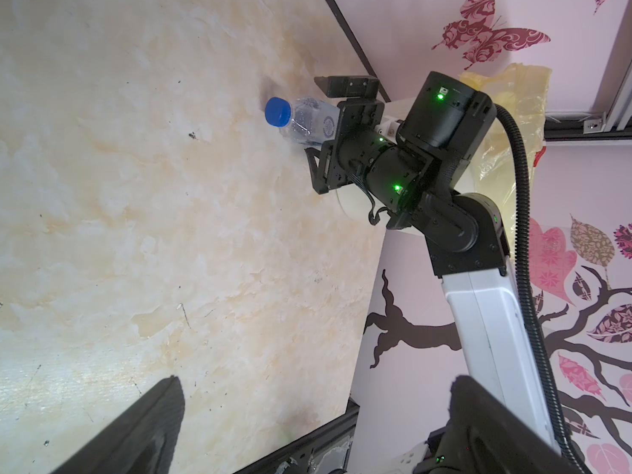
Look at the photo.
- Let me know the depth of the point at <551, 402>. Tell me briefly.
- In this image, the depth of the point at <551, 402> is roughly 249 mm.
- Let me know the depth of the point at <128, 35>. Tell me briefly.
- In this image, the depth of the point at <128, 35> is roughly 250 mm.
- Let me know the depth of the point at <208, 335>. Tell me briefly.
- In this image, the depth of the point at <208, 335> is roughly 366 mm.
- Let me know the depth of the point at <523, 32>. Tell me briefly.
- In this image, the depth of the point at <523, 32> is roughly 490 mm.
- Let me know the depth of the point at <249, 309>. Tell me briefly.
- In this image, the depth of the point at <249, 309> is roughly 417 mm.
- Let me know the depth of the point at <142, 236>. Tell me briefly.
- In this image, the depth of the point at <142, 236> is roughly 286 mm.
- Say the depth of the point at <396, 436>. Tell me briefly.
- Looking through the camera, the point at <396, 436> is about 721 mm away.
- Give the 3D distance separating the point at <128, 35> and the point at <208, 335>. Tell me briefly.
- The real-world distance between the point at <128, 35> and the point at <208, 335> is approximately 309 mm.
